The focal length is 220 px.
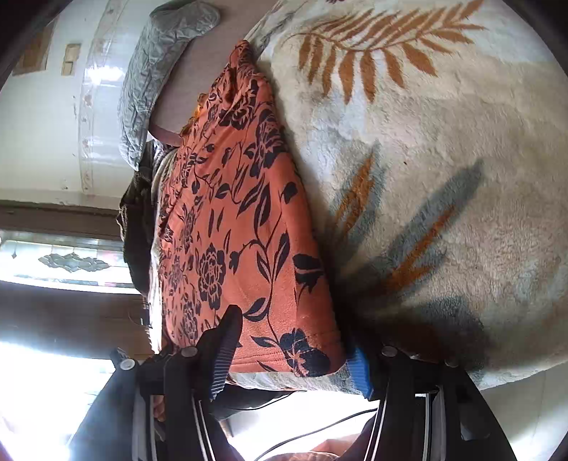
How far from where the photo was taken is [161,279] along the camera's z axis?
0.490 m

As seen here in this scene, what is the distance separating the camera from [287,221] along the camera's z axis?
126 millimetres

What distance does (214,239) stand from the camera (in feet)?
0.741

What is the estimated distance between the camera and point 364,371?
64mm

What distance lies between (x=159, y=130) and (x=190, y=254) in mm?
650

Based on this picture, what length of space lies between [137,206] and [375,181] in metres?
1.004

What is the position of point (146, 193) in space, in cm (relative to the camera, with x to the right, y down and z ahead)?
(-60.3, -17.3, 82.9)

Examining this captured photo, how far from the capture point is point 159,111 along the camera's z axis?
59.4 cm

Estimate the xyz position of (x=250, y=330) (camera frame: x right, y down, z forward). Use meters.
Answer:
(-0.025, 0.075, 0.154)

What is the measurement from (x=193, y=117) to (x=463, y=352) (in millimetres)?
628

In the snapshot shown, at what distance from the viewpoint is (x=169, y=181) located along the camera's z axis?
1.866 ft

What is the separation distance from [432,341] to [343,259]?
0.058 meters

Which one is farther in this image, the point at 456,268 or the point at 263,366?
the point at 263,366

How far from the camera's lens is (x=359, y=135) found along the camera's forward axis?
0.339 feet

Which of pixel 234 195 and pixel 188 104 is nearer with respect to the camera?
pixel 234 195

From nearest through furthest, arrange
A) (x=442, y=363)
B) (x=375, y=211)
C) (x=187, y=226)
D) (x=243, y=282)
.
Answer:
(x=442, y=363)
(x=375, y=211)
(x=243, y=282)
(x=187, y=226)

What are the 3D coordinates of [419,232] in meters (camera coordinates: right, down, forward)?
(0.053, 0.000, 0.076)

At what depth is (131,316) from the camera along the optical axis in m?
1.027

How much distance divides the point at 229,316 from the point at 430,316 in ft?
0.303

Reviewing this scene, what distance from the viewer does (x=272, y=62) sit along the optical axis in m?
0.199

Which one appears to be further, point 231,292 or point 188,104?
point 188,104

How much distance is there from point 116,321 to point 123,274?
1.105 feet

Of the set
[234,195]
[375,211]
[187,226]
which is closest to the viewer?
[375,211]
